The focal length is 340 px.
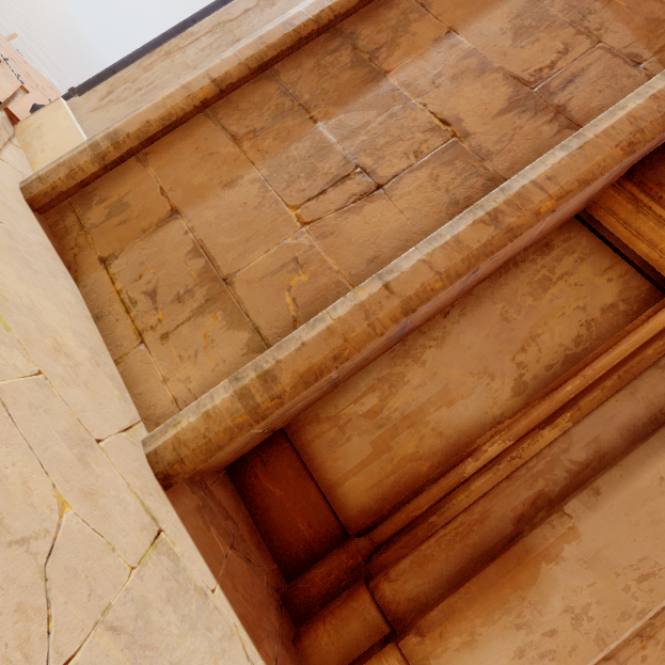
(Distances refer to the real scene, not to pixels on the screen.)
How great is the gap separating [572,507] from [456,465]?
73 cm

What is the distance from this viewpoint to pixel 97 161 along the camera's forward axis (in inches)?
108

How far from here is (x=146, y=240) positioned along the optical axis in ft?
8.56

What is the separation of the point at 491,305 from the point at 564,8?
2423 mm

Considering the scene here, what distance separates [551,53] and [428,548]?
3733mm

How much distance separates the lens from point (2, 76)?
150 inches

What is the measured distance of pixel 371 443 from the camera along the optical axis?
2.78 meters

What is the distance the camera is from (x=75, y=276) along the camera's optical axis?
2.60 metres

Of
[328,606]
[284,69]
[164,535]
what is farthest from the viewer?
[284,69]

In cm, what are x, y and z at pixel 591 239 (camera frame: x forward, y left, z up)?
(302, -229, 82)

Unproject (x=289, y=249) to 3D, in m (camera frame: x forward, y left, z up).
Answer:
(2.44, 0.30, 0.59)

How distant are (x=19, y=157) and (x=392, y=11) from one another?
11.7ft

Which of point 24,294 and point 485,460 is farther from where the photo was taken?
point 485,460

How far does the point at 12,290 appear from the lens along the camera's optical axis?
191cm

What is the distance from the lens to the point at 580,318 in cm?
285

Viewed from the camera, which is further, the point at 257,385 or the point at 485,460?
the point at 485,460

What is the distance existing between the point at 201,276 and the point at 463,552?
101 inches

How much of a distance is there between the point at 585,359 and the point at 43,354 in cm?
366

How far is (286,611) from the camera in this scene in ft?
7.57

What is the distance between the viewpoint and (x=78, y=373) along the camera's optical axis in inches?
77.2

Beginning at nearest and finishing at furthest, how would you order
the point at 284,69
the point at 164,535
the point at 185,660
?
the point at 185,660
the point at 164,535
the point at 284,69

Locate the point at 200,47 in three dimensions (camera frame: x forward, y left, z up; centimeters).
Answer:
(345, 134, 288)

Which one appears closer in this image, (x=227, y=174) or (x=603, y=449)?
(x=603, y=449)
